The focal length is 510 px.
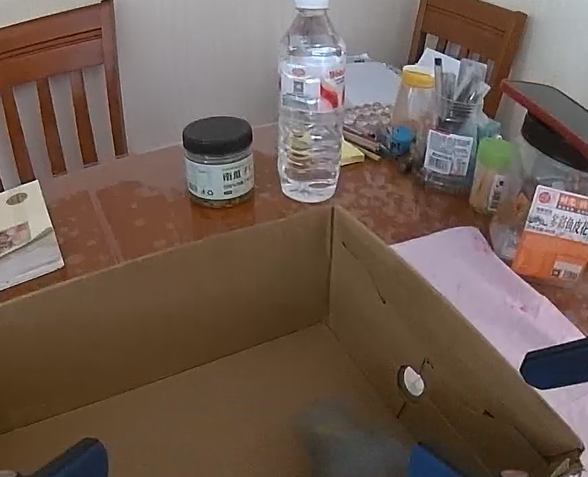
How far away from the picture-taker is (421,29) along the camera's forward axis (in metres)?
1.408

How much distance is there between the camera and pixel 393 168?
614 mm

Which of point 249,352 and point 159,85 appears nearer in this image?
point 249,352

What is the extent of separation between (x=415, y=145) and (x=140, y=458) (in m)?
0.449

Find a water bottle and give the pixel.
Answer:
[311,98]

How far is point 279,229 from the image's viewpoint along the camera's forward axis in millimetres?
318

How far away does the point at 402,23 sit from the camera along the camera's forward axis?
1.486 metres

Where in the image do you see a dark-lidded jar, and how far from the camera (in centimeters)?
[218, 161], 49.4 centimeters

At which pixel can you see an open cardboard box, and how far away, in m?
[156, 317], 0.305 m

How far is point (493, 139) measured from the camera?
52.3 cm

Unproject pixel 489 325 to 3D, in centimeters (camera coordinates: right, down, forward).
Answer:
(16.2, 6.7, 39.5)

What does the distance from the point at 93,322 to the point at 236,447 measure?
118 millimetres

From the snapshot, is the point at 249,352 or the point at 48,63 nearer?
the point at 249,352

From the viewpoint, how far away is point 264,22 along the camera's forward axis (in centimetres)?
129.6

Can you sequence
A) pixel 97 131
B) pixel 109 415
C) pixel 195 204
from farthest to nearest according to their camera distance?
pixel 97 131 → pixel 195 204 → pixel 109 415

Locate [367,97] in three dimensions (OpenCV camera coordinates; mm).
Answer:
(163, -317, 1102)

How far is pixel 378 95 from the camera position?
3.666 feet

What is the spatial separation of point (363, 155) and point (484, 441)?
0.428m

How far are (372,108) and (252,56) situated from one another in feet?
2.313

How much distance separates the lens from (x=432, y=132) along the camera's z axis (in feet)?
1.766
